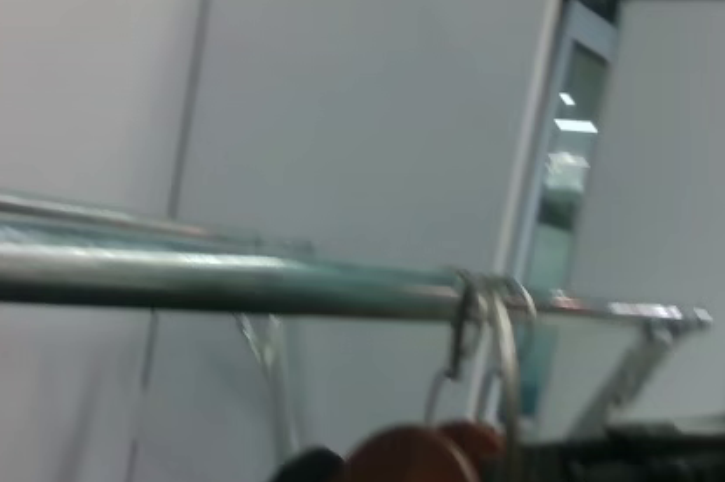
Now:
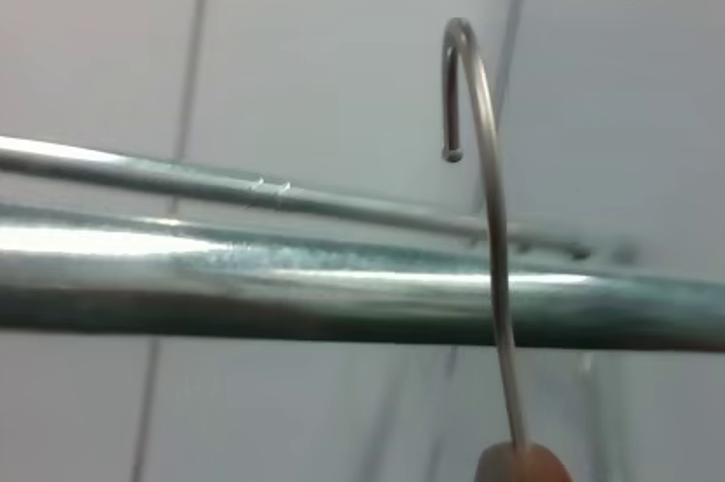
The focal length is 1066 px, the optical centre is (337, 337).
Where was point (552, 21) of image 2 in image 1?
[233, 41]
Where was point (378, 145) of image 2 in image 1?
[68, 151]
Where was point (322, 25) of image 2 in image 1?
[7, 33]
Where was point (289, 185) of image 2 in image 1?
out of view
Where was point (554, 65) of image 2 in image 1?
[236, 82]
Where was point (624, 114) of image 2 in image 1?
[299, 129]
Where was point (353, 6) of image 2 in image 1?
[38, 16]
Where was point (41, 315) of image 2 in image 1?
out of view
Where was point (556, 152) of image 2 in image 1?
[240, 163]
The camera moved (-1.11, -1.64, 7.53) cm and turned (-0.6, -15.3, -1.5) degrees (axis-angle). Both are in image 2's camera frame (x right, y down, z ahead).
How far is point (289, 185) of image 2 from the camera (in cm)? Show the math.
Same point in image 1: out of view, so can't triangulate
Estimated depth ≈ 82.3 cm
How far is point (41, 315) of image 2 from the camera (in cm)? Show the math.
Same point in image 1: out of view, so can't triangulate
Estimated depth ≈ 20.6 cm
